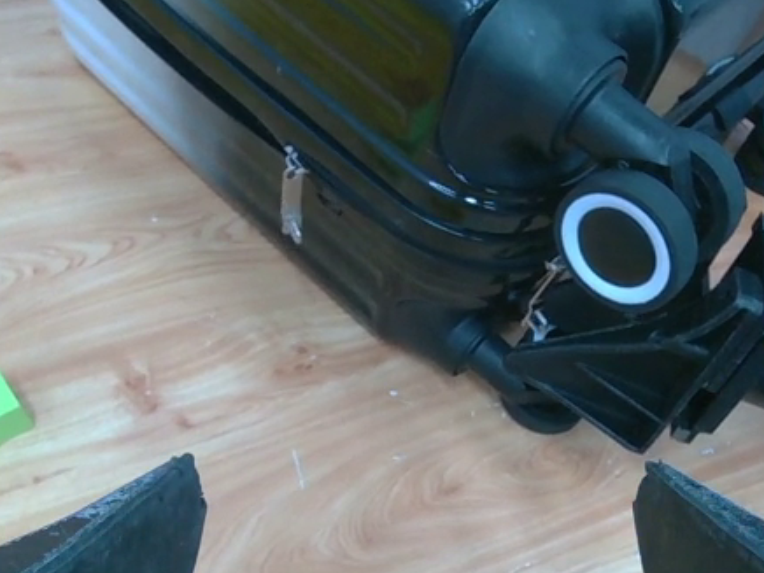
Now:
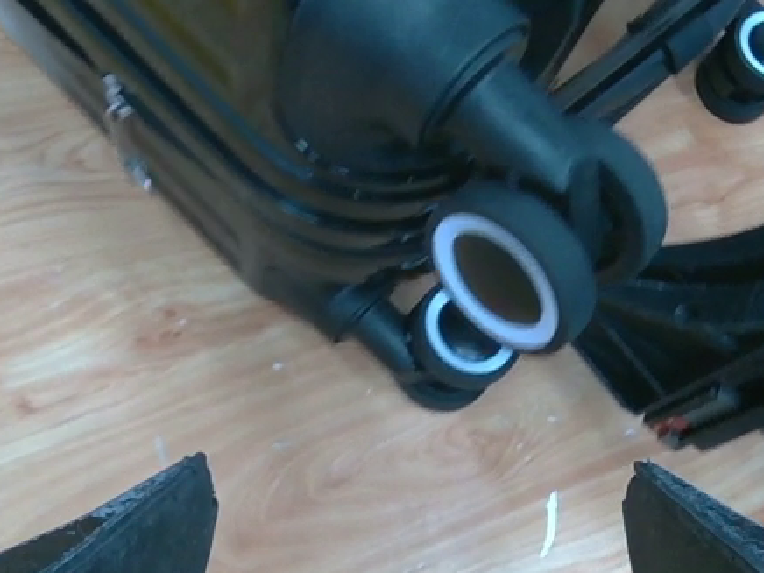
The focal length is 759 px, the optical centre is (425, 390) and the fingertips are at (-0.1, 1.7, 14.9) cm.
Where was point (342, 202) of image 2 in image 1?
[481, 217]
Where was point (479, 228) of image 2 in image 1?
[602, 202]
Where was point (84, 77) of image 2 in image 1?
[247, 162]
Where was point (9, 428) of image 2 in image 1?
[170, 440]
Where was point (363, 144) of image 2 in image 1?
[502, 162]
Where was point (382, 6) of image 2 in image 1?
[525, 45]
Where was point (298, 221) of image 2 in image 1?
[439, 234]
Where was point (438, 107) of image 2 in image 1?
[566, 117]
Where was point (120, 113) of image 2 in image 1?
[295, 173]
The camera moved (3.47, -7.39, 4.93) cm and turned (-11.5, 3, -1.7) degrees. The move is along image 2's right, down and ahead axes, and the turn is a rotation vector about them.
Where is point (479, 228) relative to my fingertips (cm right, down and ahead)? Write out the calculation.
Match in image 1: (602, 202)
Lens distortion: small
Corrected for the turn = (602, 202) rotated by (11.5, -3, 1.7) degrees = (580, 38)
Shift in y = 38 - 228 = -190 px
Pixels from centre = 38 - 390 = -352 px
Depth = (focal length * move down - pixels from centre * move ahead) / shift = (759 * (-7.39) - (-352) * 4.93) / (-190) = (-5609.01 - (-1735.36)) / (-190) = -3873.65 / (-190) = 20.4 cm
Right of the camera = (x - centre x) * depth / focal length = (479 - 425) * 20.4 / 759 = 1.5 cm
Down from the camera = (y - centre y) * depth / focal length = (228 - 390) * 20.4 / 759 = -4.4 cm
From the fingertips = (right, down, depth) - fingertips = (1.5, -4.4, 20.4) - (-0.1, 1.7, 14.9) = (1.6, -6.1, 5.5) cm
Would closing now pinch that exact spot? no
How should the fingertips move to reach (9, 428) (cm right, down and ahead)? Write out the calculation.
Match in image 1: (170, 440)
Lens distortion: small
Corrected for the turn = (170, 440) rotated by (11.5, -3, 1.7) degrees = (123, 278)
Shift in y = 278 - 428 = -150 px
Pixels from centre = 278 - 390 = -112 px
Depth = (focal length * move down - pixels from centre * move ahead) / shift = (759 * (-7.39) - (-112) * 4.93) / (-150) = (-5609.01 - (-552.16)) / (-150) = -5056.85 / (-150) = 33.7 cm
Right of the camera = (x - centre x) * depth / focal length = (9 - 425) * 33.7 / 759 = -18.5 cm
Down from the camera = (y - centre y) * depth / focal length = (428 - 390) * 33.7 / 759 = 1.7 cm
From the fingertips = (right, down, depth) - fingertips = (-18.5, 1.7, 33.7) - (-0.1, 1.7, 14.9) = (-18.4, 0.0, 18.8) cm
Would closing now pinch that exact spot? no
